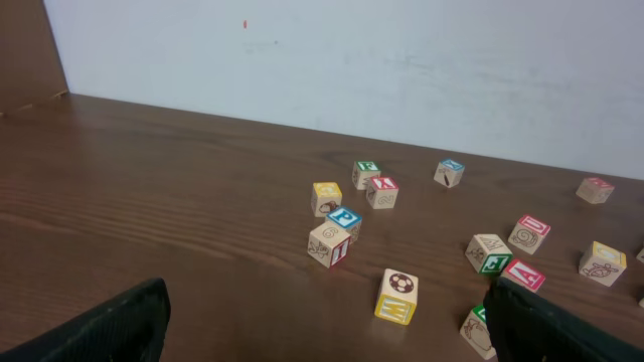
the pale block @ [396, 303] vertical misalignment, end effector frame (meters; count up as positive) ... -0.137
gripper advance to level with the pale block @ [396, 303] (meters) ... 0.127
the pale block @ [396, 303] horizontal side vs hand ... right
